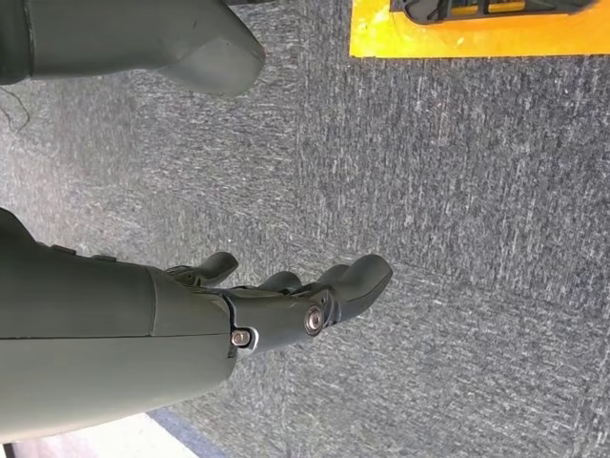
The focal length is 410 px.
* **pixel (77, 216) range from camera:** 121.8 cm
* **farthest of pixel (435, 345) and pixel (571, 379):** pixel (435, 345)
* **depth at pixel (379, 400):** 77.6 cm
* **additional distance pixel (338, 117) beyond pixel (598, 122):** 16.7 cm
